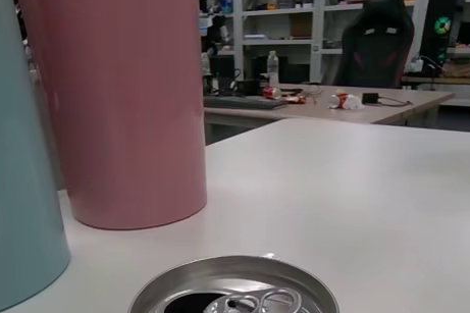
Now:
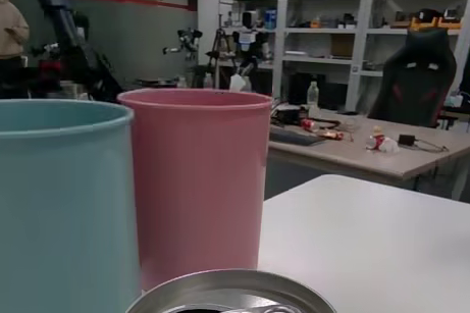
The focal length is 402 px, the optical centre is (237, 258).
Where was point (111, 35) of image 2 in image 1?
hidden
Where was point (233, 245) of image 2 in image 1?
[169, 146]
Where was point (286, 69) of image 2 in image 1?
[247, 54]
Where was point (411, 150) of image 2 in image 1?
[375, 106]
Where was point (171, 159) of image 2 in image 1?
[76, 31]
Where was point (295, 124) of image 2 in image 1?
[257, 95]
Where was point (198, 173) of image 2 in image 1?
[111, 48]
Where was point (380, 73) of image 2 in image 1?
[341, 50]
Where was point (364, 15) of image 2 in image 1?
out of view
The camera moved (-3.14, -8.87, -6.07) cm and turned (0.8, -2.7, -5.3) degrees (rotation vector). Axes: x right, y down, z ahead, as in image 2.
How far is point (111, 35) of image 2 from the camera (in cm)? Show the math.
In image 1: hidden, so can't triangulate
Depth ≈ 679.9 cm
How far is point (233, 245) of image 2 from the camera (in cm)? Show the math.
In image 1: (169, 146)
Lens distortion: small
Without the rotation = (169, 146) rotated by (-0.8, 2.7, 5.3) degrees = (199, 148)
Disparity in y = 148 - 245 = -97 px
Pixels from centre = 148 - 258 = -110 px
Depth = (focal length · move down - pixels from centre · move ahead) / disparity = (402 · (-8.87) - (-110) · (-6.07)) / (-97) = (-3565.74 - 667.7) / (-97) = -4233.44 / (-97) = 43.6 cm
